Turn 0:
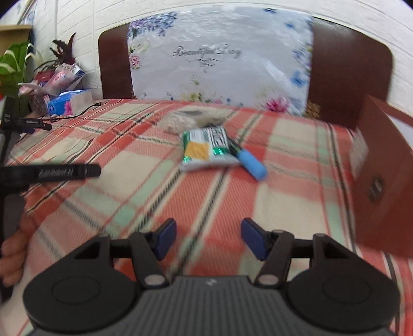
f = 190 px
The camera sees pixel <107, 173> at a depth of 8.5 inches.
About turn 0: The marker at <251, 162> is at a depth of 8.2 inches.
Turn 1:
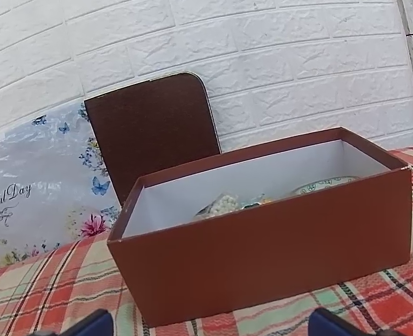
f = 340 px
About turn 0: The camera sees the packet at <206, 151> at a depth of 8.4 inches.
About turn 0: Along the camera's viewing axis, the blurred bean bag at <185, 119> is 10.5 inches out.
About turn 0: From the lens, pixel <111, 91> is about 20.8 inches away.
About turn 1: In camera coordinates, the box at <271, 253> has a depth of 11.0 inches.
